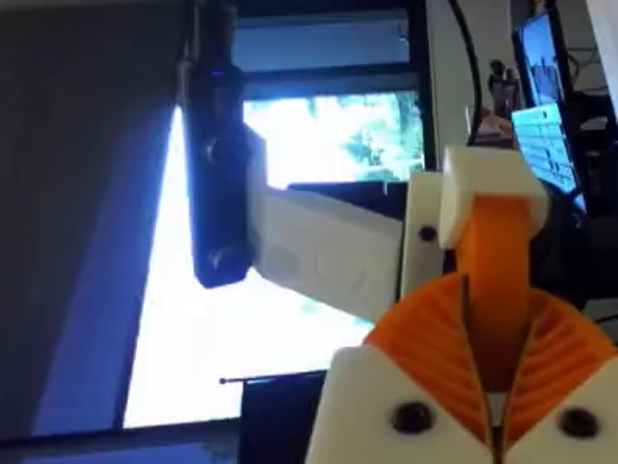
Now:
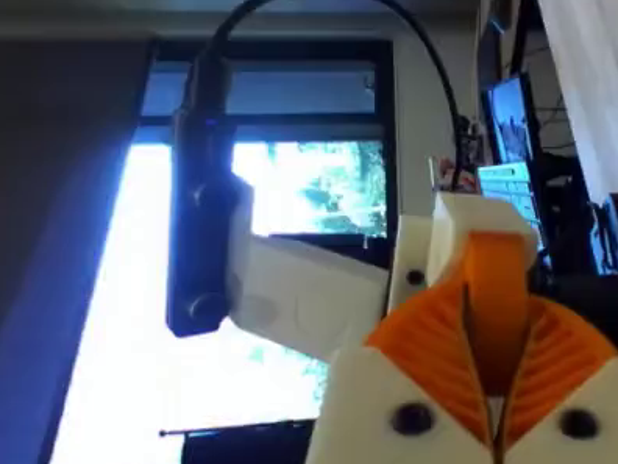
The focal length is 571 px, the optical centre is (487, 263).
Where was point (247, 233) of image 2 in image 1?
[263, 187]
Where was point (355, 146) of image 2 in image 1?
[393, 98]
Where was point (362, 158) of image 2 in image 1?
[402, 110]
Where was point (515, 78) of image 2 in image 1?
[545, 15]
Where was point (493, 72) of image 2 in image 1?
[527, 7]
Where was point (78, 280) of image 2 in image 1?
[137, 239]
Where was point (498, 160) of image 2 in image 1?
[531, 103]
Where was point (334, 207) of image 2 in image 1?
[376, 160]
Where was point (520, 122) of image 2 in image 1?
[551, 62]
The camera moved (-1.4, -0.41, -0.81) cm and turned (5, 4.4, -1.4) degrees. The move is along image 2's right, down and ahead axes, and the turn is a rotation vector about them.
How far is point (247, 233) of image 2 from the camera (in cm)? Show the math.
Match in image 1: (263, 187)
Lens distortion: small
With the camera's turn undone = (263, 187) rotated by (-5, -4.4, 1.4) degrees = (214, 229)
Parallax in x = 214 − 247 = -33 px
Pixels from centre = 214 − 487 = -273 px
Depth = (focal length × move right − pixels from centre × move ahead) ÷ parallax = (571 × (-1.4) − (-273) × (-0.81)) ÷ (-33) = (-799.4 − 221.13) ÷ (-33) = -1020.53 ÷ (-33) = 30.9 cm
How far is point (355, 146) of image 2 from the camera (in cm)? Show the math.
Match in image 1: (393, 98)
Lens distortion: small
With the camera's turn undone = (393, 98) rotated by (-5, -4.4, 1.4) degrees = (353, 146)
Parallax in x = 353 − 355 = -2 px, too small to triangulate
Estimated depth ≈ 332.1 cm
